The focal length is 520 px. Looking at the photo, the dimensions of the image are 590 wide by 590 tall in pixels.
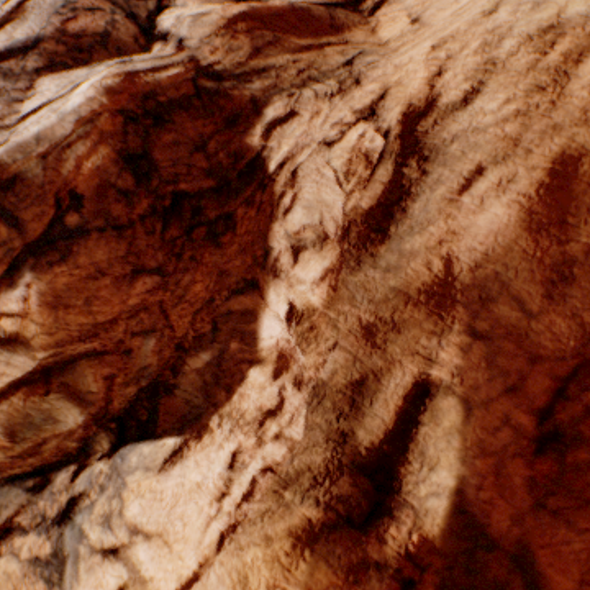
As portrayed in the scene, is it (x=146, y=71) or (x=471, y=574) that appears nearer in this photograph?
(x=471, y=574)

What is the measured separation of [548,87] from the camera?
5694mm

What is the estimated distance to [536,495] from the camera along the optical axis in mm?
4730

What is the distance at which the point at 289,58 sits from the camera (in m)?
8.79

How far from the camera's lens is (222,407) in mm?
6755

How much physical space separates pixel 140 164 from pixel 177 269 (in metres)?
1.51

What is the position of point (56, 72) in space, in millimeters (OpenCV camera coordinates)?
(-3937, -3640, 10007)

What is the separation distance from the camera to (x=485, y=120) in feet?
19.2

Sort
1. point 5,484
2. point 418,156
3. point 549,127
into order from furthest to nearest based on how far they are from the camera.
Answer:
point 5,484
point 418,156
point 549,127

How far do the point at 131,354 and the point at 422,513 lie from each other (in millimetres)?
4623

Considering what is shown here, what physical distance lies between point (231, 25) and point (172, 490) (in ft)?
24.2

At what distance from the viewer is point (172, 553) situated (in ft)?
17.5

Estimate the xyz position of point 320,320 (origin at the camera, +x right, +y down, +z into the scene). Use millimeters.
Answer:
(321, 327, 6184)

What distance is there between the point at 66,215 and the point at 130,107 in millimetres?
1767

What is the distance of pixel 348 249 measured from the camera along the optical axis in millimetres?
6192

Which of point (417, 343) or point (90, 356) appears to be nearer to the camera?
point (417, 343)

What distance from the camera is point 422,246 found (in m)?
5.74

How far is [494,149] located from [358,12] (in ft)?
19.8

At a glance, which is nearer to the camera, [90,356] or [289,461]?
[289,461]

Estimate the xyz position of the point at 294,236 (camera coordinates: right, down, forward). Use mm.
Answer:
(24, -676, 6673)

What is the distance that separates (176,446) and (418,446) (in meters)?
3.23

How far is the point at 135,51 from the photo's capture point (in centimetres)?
1014

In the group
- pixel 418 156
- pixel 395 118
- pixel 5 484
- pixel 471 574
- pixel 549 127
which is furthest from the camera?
pixel 5 484
